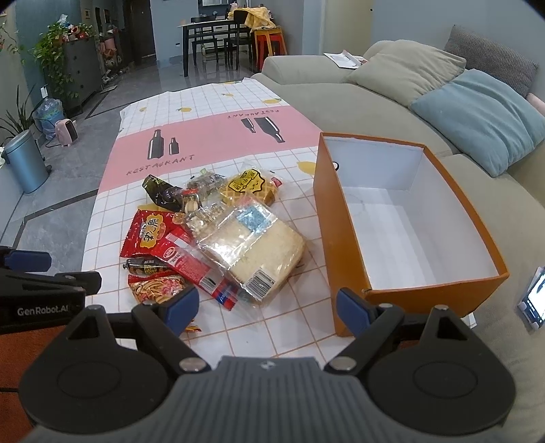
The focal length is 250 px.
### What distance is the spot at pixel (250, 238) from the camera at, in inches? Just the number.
12.8

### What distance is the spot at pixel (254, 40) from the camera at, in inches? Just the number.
94.0

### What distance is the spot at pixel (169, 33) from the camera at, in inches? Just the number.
130.5

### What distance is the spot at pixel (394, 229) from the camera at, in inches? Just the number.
15.7

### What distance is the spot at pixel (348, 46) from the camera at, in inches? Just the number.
86.2

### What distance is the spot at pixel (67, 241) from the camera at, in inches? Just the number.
34.7

